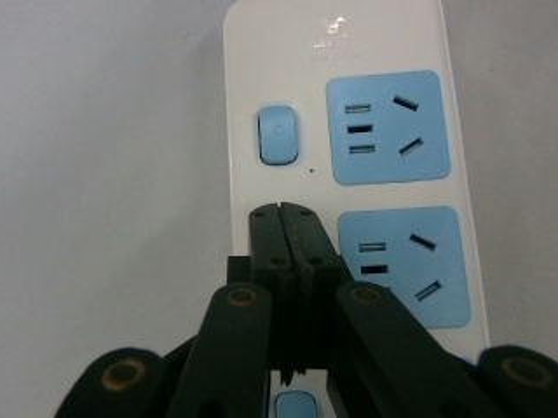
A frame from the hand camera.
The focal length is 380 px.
**Locate a power strip with one point. Return JSON.**
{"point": [333, 131]}

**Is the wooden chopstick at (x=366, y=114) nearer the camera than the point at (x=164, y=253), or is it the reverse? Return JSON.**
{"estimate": null}

